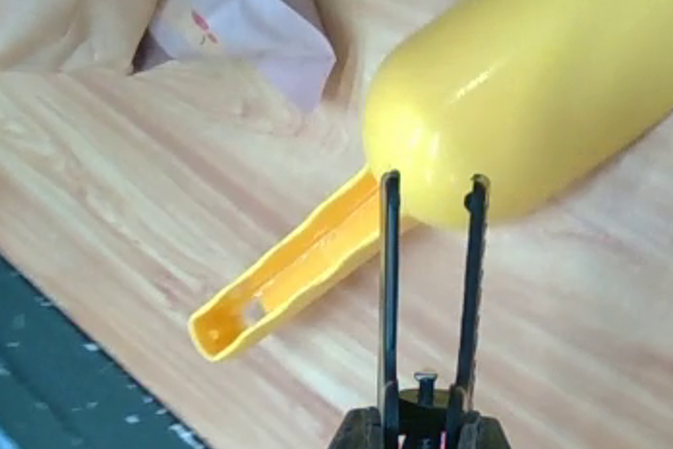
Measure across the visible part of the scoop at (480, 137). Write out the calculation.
True size ~ 5.8 cm
Edge pixels: (410, 35), (532, 212)
Size in pixels = sqrt((532 - 410)**2 + (212 - 35)**2) = 215 px
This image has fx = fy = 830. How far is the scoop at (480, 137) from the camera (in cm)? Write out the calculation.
Depth = focal length * true size / size in pixels = 830 * 5.8 / 215 = 22.4 cm
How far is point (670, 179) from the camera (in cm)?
22.5
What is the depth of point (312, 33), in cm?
27.2
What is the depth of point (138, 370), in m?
0.412
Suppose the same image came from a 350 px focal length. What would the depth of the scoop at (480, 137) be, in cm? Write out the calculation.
Depth = focal length * true size / size in pixels = 350 * 5.8 / 215 = 9.4 cm
